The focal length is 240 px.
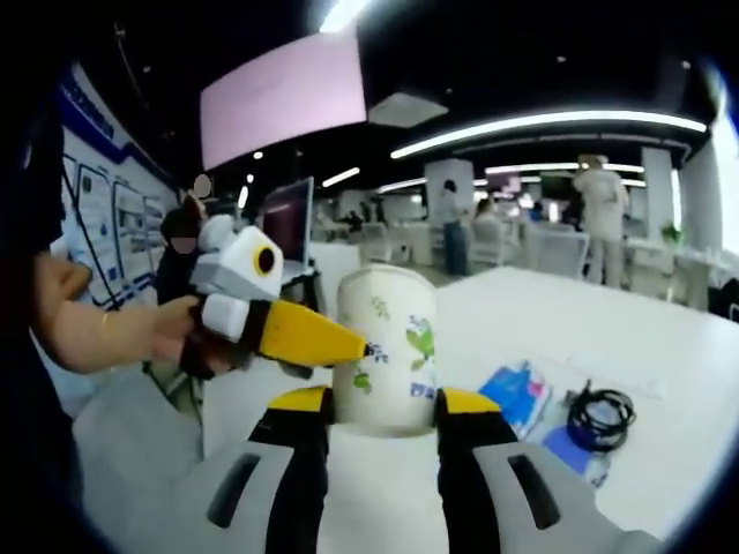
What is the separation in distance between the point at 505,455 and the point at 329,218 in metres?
5.79

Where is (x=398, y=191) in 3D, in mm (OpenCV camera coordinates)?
(413, -2106, 5435)

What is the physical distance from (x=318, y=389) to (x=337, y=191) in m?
6.04

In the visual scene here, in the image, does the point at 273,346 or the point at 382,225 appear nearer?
the point at 273,346

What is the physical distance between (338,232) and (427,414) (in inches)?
216.14

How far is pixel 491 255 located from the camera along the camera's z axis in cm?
271.0

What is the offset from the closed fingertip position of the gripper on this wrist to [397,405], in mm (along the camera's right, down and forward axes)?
(-5, -5, -37)

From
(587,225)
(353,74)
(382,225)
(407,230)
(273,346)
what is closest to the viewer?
(273,346)

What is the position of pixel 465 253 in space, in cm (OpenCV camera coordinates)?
(121.9, -40.2, 336.9)

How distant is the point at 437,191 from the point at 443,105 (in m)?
2.65

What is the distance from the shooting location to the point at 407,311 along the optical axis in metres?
0.11

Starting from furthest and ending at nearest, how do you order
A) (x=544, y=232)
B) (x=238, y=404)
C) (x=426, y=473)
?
(x=544, y=232) > (x=238, y=404) > (x=426, y=473)

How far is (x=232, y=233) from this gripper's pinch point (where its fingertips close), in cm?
17.2

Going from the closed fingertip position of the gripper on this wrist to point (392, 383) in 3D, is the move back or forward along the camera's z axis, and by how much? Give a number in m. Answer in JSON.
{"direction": "back", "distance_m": 0.032}

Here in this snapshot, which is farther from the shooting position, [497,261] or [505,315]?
[497,261]

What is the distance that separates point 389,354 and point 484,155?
5.97 metres

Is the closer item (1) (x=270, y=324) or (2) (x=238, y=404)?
(1) (x=270, y=324)

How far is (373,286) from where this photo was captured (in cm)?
12.0

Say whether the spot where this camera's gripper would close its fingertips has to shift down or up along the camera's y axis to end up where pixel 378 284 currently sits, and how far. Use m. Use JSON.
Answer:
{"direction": "up", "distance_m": 0.054}

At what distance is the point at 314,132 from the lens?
0.52 meters

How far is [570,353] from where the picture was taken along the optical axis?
36.0 centimetres

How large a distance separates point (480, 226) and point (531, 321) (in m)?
2.45

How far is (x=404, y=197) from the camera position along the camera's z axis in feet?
17.19

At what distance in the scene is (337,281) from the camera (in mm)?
2063

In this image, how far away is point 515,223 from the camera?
2.57 m

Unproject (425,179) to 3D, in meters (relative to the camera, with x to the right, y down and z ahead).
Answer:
(1.016, -2.340, 5.224)

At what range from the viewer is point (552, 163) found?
12.631ft
